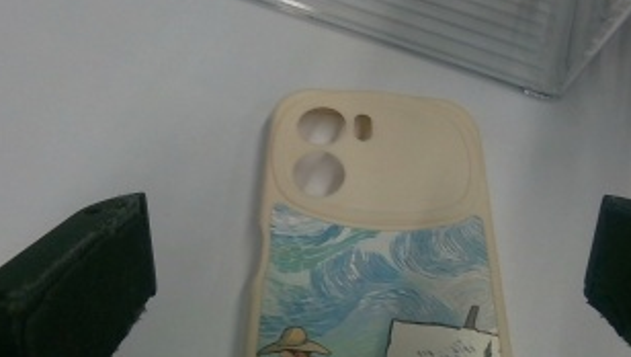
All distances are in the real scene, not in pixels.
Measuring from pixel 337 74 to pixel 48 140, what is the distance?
12.1 centimetres

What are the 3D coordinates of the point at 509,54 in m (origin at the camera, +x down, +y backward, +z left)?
(-0.059, -0.209, -0.092)

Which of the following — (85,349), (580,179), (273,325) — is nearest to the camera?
(85,349)

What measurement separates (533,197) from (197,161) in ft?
0.436

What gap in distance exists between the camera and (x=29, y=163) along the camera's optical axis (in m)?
0.172

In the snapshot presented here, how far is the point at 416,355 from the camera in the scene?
0.130m

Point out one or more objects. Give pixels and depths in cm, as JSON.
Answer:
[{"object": "case", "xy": [377, 273], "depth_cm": 14.2}]

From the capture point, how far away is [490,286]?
5.59 inches

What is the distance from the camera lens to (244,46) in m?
0.206

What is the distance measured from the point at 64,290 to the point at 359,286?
0.093m

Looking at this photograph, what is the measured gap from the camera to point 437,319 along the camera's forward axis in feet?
0.445

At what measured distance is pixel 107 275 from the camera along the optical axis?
0.072 metres

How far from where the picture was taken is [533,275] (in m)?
0.157

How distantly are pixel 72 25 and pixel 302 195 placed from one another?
142 millimetres

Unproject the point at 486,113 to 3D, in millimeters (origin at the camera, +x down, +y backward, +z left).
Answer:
(-28, -192, -75)

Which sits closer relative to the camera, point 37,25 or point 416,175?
point 416,175

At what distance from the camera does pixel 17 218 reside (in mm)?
161

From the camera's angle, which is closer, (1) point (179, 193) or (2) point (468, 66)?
(1) point (179, 193)
